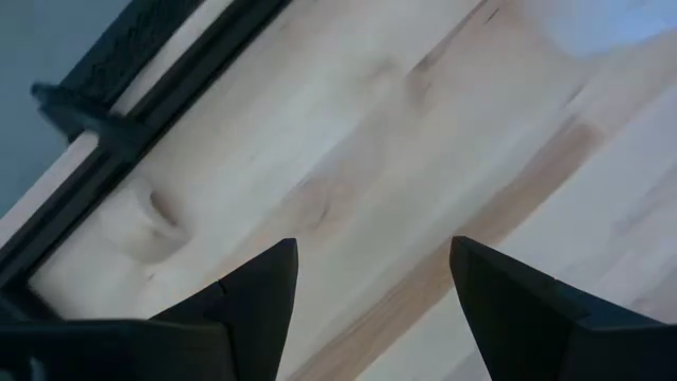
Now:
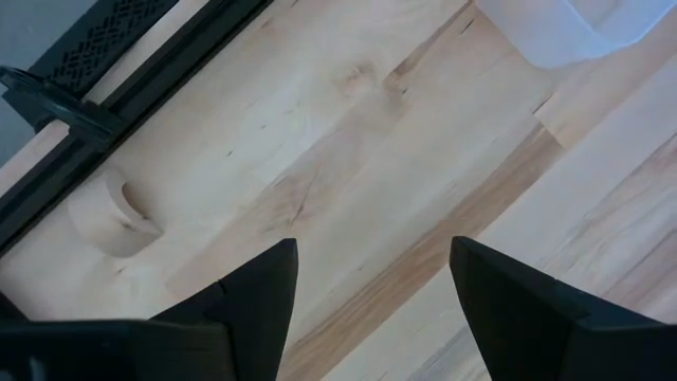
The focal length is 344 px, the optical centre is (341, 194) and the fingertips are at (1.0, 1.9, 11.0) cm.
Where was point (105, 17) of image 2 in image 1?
[129, 27]
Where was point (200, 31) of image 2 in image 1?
[219, 36]
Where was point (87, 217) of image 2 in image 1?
[118, 225]
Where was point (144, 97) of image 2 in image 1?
[168, 106]
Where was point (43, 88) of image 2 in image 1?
[74, 101]
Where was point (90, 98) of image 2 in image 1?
[117, 109]
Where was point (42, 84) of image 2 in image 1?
[73, 97]
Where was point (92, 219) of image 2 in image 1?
[123, 228]
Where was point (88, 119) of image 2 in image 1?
[115, 130]
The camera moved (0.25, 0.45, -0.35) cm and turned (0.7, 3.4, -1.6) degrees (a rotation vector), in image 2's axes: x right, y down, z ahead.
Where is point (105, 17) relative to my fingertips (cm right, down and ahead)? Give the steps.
Match in image 1: (129, 27)
Lens distortion: small
With the camera's turn undone = (129, 27) rotated by (-0.7, -3.4, 1.6) degrees = (106, 19)
Disparity in y = 19 − 17 = 2 px, too small to triangulate
Depth by eye ≈ 23.8 cm
Right of the camera ≈ -16.6 cm
Down from the camera ≈ -12.4 cm
Offset = (right, down, depth) − fingertips = (-16.6, -12.4, 23.8) − (1.0, 1.9, 11.0) = (-17.6, -14.3, 12.8) cm
Is that point where the fingertips would close? no
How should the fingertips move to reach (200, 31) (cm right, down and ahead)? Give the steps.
Match in image 1: (219, 36)
Lens distortion: small
With the camera's turn undone = (219, 36) rotated by (-0.7, -3.4, 1.6) degrees = (201, 34)
Disparity in y = 34 − 31 = 3 px, too small to triangulate
Depth by eye ≈ 23.2 cm
Right of the camera = (x − centre x) × depth ÷ focal length = (200 − 341) × 23.2 ÷ 344 = -9.5 cm
Down from the camera = (y − centre y) × depth ÷ focal length = (31 − 194) × 23.2 ÷ 344 = -11.0 cm
Offset = (right, down, depth) − fingertips = (-9.5, -11.0, 23.2) − (1.0, 1.9, 11.0) = (-10.5, -12.9, 12.2) cm
Is that point where the fingertips would close? no
